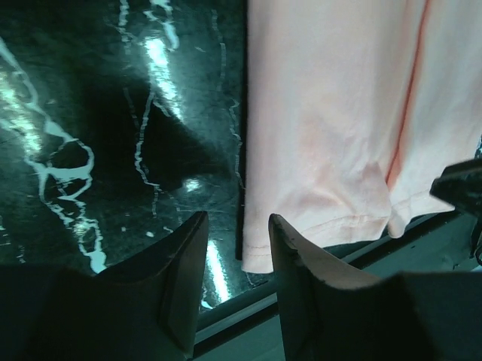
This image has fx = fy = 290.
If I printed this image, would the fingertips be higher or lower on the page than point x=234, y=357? higher
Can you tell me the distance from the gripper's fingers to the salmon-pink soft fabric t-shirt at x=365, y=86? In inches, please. 4.8 in
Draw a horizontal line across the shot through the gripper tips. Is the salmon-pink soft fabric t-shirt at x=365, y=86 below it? no
